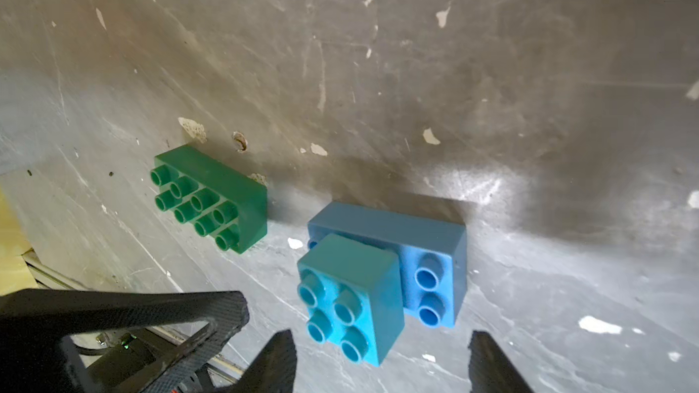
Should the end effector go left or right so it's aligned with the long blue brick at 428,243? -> Right.
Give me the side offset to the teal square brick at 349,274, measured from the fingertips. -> 0.9 cm to the left.
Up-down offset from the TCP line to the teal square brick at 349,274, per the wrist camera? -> 0.5 cm up.
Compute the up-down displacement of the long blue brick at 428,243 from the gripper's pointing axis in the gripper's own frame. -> 0.8 cm up.
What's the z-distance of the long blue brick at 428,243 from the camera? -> About 12.2 cm.
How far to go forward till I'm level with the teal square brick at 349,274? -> About 2.2 cm.
